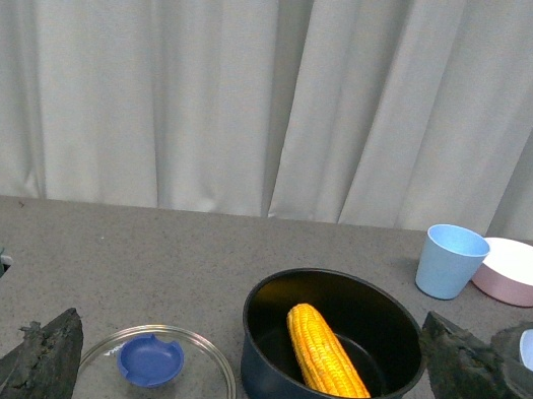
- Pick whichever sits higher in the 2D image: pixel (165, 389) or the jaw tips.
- The jaw tips.
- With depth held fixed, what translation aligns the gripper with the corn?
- Right by 10.0 centimeters, down by 20.6 centimeters.
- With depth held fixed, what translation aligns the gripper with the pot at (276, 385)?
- Right by 4.6 centimeters, down by 20.4 centimeters.
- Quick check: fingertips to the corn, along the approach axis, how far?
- 20.5 centimeters.
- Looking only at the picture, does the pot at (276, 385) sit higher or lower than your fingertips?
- Lower.
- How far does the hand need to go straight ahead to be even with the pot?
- 16.2 centimeters.
